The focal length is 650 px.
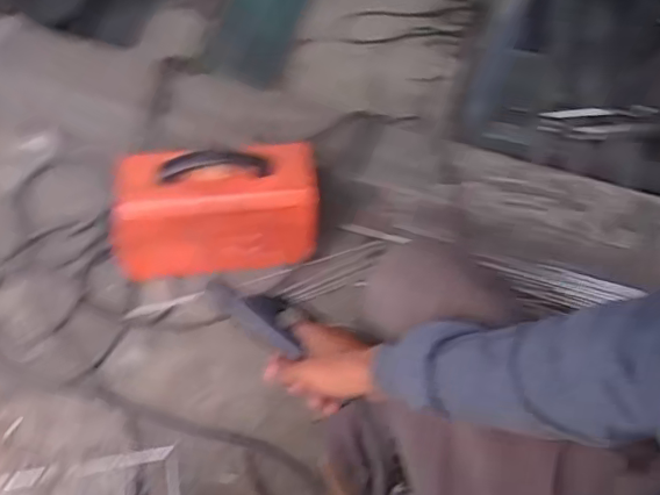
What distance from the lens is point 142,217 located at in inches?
40.46

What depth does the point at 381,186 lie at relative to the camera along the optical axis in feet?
3.857

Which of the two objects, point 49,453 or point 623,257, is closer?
point 49,453

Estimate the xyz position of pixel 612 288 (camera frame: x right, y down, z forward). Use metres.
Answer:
(0.516, 0.075, 1.182)

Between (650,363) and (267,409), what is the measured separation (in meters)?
0.699

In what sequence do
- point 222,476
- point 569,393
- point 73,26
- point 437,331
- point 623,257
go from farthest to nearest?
point 73,26 > point 623,257 > point 222,476 > point 437,331 > point 569,393

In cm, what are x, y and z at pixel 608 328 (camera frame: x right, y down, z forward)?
(20.6, 6.0, 47.9)

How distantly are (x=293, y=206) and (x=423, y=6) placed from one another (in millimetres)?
1192

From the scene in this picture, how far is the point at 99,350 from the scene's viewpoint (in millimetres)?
1084

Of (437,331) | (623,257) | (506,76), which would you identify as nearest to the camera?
(437,331)

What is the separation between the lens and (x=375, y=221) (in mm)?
1222

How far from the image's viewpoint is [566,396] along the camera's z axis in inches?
19.16

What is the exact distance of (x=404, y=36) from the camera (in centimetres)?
191.8

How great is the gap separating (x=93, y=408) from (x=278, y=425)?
307 mm

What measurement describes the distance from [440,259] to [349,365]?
0.502ft

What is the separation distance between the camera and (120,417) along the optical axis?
41.44 inches

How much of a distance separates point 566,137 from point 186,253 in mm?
863

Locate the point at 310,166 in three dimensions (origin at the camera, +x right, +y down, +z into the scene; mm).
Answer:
(-32, -135, 1079)

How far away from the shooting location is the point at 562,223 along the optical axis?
1136 mm

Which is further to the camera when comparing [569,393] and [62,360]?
[62,360]

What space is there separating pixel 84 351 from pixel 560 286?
844 millimetres

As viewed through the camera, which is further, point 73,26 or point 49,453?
point 73,26

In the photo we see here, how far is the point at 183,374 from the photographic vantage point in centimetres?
108.1
